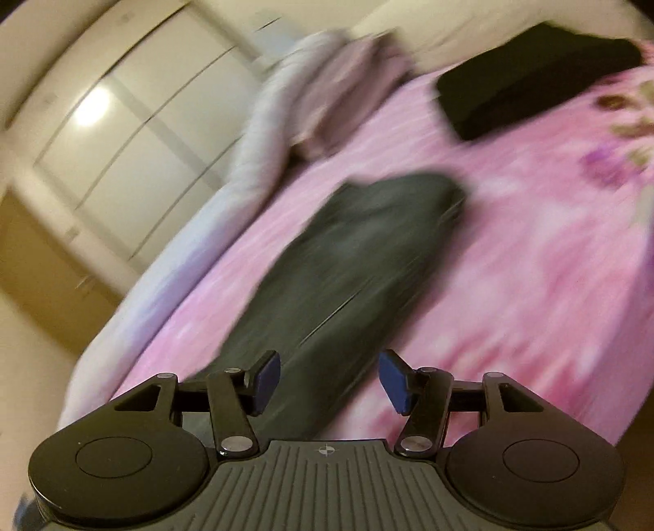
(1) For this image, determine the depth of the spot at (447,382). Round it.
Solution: About 8 centimeters
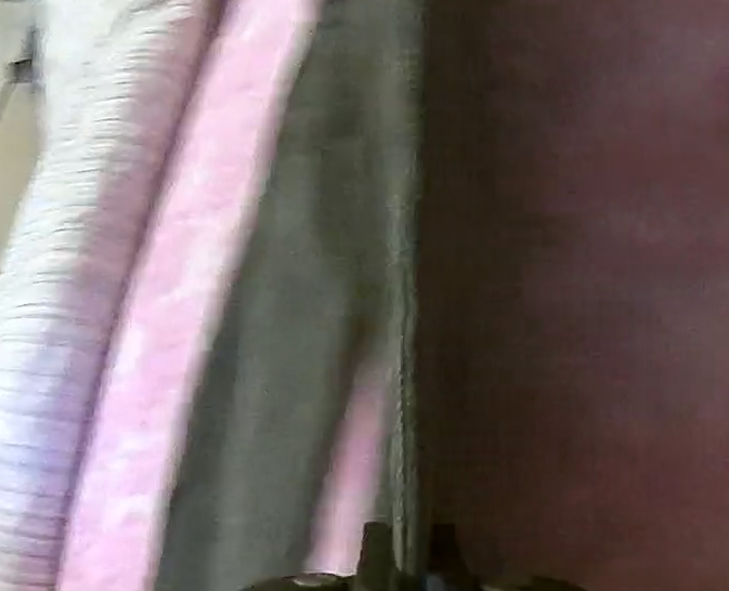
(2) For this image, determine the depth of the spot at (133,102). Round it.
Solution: About 91 centimeters
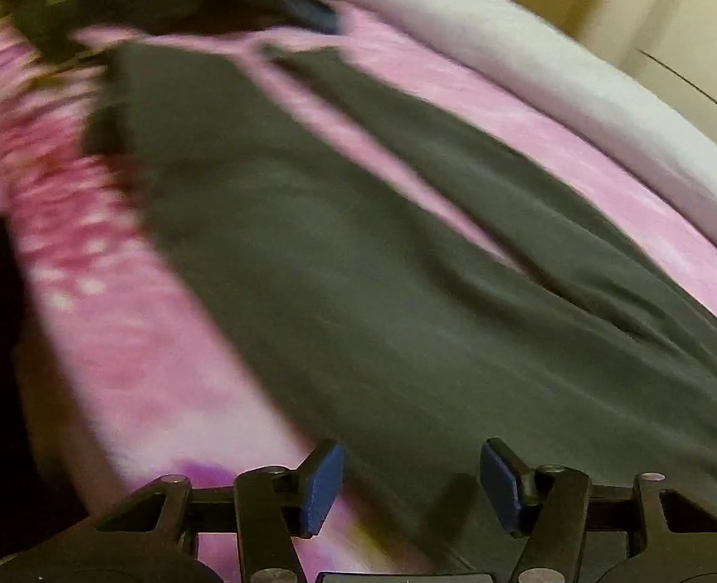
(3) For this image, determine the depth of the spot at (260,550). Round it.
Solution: About 6 centimeters
